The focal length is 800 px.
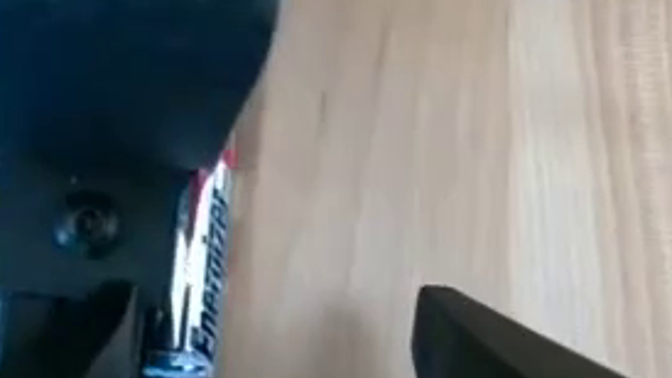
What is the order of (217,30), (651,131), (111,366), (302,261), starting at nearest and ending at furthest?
1. (217,30)
2. (111,366)
3. (302,261)
4. (651,131)

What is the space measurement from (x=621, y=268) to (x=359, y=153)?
0.151ft

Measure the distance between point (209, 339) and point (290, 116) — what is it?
0.111ft

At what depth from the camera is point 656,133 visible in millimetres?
139

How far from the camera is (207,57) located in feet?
0.197

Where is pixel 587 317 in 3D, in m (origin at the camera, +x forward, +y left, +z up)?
(0.127, -0.037, -0.019)

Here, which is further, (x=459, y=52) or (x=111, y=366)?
(x=459, y=52)

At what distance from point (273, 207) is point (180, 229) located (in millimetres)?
19

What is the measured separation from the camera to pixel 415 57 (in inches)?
4.92

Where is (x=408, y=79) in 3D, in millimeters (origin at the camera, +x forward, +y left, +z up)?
(124, -10, 16)

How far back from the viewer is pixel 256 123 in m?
0.113

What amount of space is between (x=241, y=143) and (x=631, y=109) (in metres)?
0.067

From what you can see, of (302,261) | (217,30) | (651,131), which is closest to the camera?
(217,30)

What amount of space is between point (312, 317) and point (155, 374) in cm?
2.3

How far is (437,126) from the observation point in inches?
4.89

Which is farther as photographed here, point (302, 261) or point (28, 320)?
point (302, 261)

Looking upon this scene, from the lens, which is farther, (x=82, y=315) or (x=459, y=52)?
(x=459, y=52)

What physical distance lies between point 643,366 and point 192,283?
73 mm

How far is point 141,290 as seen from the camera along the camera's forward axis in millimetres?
92

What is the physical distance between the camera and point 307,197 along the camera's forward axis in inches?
4.48

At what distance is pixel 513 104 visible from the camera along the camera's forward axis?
13.0 cm

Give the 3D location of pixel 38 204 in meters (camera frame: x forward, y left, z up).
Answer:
(0.086, 0.034, -0.002)

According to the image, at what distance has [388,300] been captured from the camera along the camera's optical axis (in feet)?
0.379
